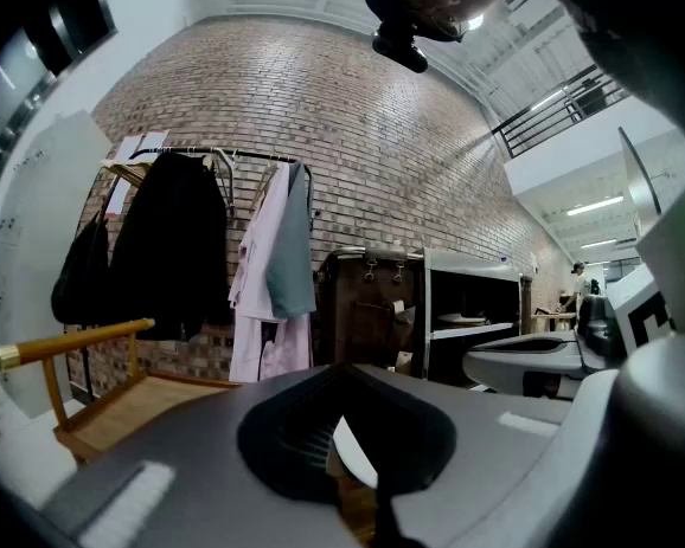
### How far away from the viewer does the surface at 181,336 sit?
~490 millimetres.

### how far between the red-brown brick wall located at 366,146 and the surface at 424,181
~547 millimetres.

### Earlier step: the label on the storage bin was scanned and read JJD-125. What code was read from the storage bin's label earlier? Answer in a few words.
The code was JJD-125

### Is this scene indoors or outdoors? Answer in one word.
Indoors

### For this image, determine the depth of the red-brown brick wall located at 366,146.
~1160 millimetres.

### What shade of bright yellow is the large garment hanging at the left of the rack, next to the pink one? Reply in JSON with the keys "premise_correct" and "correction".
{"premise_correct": false, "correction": "The large garment at the left of the rack is black, not bright yellow."}

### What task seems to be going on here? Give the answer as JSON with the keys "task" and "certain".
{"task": "possibly handling clothes near a hanging rack, but no object is clearly being worked on", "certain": false}

